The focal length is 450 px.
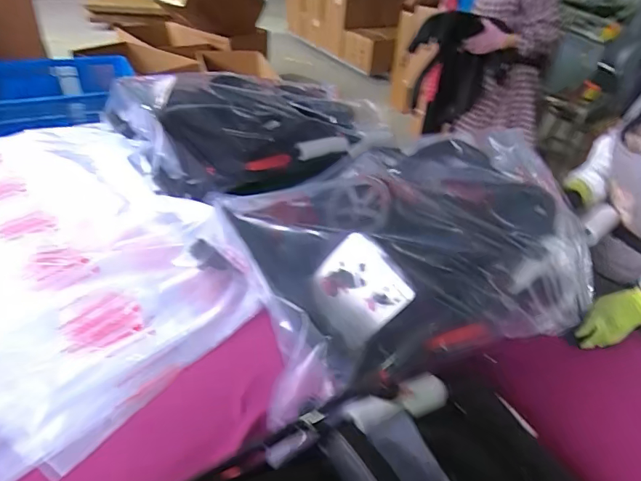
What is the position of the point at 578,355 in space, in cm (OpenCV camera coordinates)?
(47.4, 21.2, 82.2)

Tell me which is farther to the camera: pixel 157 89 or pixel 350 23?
pixel 350 23

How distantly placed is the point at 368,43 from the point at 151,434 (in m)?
2.315

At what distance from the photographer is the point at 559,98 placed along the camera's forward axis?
6.734ft

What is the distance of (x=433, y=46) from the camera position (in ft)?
4.547

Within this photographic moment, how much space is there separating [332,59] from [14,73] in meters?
1.593

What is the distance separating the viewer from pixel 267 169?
3.796 feet

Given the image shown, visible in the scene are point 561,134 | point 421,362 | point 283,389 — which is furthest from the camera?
point 561,134

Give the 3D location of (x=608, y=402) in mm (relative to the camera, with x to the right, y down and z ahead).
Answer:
(510, 286, 791)

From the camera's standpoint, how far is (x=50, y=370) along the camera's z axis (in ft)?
2.337

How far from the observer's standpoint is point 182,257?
888 mm

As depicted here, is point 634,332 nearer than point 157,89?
Yes

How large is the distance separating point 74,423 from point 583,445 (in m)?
0.826

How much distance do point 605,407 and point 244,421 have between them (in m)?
0.628

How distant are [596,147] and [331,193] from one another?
1.904 feet

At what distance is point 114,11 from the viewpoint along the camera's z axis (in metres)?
2.359

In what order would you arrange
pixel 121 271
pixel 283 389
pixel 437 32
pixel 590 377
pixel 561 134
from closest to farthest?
pixel 283 389
pixel 590 377
pixel 121 271
pixel 437 32
pixel 561 134

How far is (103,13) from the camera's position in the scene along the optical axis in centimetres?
234.1

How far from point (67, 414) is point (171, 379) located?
15.6 cm

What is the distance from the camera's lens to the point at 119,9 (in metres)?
2.390

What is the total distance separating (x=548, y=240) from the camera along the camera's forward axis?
79.3 cm

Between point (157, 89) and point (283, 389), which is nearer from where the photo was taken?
point (283, 389)

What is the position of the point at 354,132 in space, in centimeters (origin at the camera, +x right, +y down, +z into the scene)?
(9.2, -29.3, 121.6)
